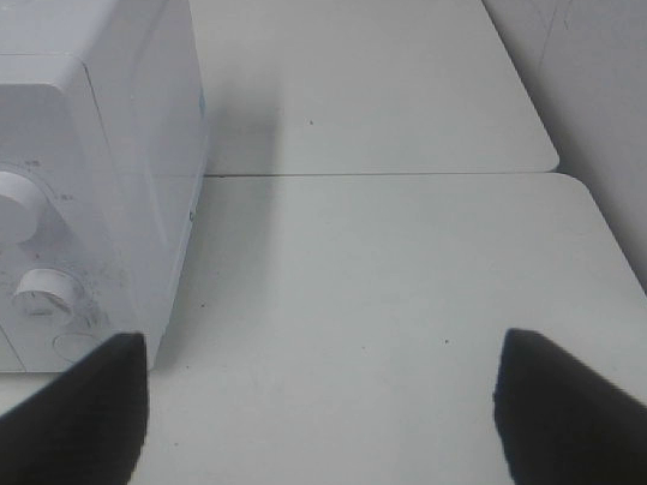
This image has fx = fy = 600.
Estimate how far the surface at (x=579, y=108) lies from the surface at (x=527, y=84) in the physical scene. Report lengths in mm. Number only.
150

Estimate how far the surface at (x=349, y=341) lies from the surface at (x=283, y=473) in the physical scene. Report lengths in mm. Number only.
116

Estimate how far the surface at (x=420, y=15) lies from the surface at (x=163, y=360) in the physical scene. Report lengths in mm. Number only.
683

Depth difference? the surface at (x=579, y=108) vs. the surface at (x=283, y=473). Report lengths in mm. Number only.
254

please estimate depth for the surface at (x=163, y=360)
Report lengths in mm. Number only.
470

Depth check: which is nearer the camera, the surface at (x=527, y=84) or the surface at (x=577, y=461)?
surface at (x=577, y=461)

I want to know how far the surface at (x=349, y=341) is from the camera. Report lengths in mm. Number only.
482

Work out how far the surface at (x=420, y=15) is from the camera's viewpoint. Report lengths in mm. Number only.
914

